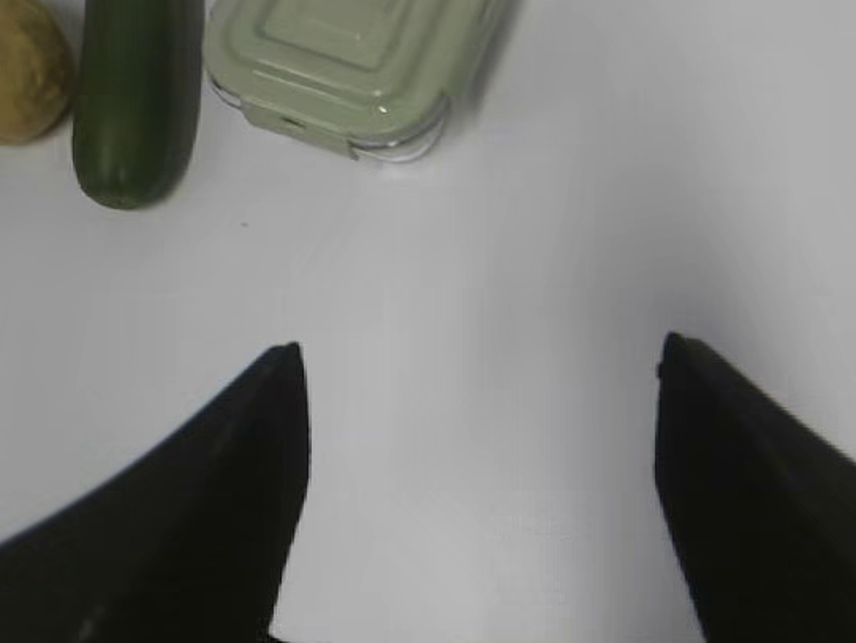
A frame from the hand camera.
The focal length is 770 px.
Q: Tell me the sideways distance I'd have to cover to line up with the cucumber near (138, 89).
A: 14.3 centimeters to the left
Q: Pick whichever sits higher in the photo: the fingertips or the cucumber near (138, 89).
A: the cucumber near (138, 89)
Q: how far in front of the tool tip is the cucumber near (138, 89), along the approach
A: 23.7 centimeters
